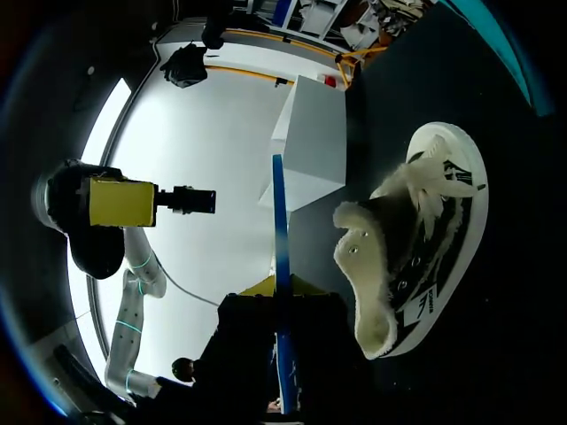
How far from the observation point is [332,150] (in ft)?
1.251

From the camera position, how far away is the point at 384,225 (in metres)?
0.099

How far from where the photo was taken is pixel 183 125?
142.5 centimetres

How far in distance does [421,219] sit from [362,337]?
15.2cm

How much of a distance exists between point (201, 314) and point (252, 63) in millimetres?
2637

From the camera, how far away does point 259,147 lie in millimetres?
1558

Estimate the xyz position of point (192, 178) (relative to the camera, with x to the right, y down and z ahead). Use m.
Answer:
(-0.786, -0.277, 1.447)

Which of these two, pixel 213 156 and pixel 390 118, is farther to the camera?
pixel 213 156

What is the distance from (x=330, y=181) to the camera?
373 millimetres

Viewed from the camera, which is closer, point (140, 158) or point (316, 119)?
point (316, 119)

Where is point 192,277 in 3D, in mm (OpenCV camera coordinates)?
(-802, 581, 1417)

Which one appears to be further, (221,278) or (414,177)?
(221,278)

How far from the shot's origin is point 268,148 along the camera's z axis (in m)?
1.572

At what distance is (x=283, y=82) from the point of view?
1.144m

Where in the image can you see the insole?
[279, 230]

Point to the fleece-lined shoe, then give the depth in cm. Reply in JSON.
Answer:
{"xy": [425, 240], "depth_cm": 10.2}

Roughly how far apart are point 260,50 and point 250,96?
23.97 inches

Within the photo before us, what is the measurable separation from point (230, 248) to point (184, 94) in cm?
159.8

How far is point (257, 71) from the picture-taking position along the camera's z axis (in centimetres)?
171.1
